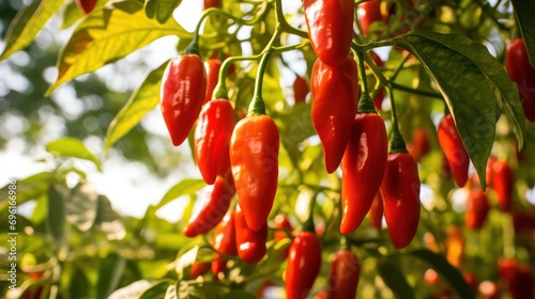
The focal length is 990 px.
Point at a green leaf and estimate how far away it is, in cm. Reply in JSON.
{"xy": [460, 89], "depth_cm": 49.1}
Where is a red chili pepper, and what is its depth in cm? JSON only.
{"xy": [362, 169], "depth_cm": 50.9}
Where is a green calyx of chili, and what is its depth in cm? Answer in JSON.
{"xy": [365, 96], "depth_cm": 53.3}
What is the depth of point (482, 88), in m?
0.487
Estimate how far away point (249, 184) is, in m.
0.507
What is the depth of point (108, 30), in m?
0.632
